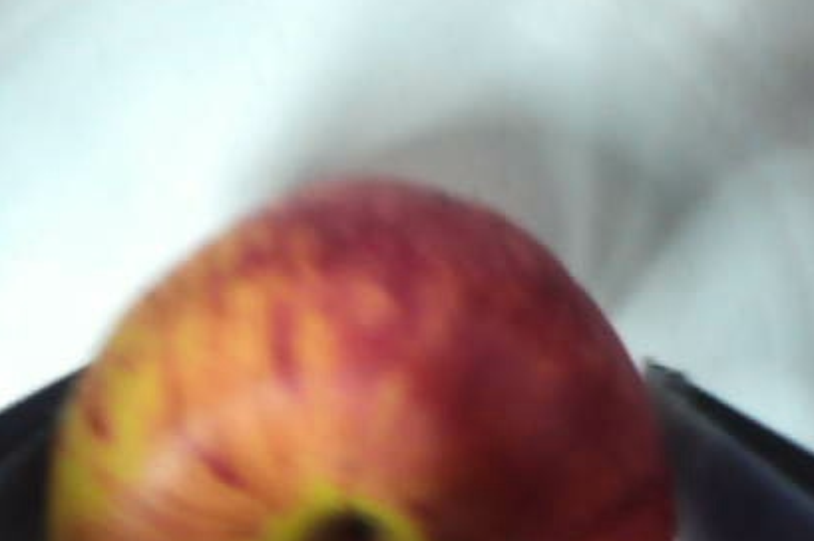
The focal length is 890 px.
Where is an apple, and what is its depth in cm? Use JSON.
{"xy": [361, 432], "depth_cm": 8.5}
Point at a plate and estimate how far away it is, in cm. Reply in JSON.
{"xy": [142, 34], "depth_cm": 13.9}
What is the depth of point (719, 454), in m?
0.11
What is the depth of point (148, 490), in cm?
8.7
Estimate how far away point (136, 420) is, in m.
0.09
